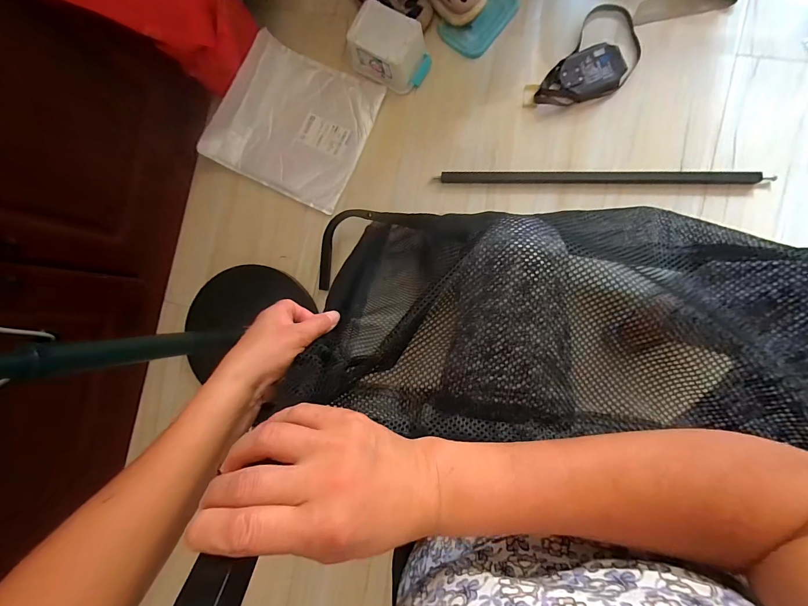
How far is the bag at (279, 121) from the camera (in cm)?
86.2
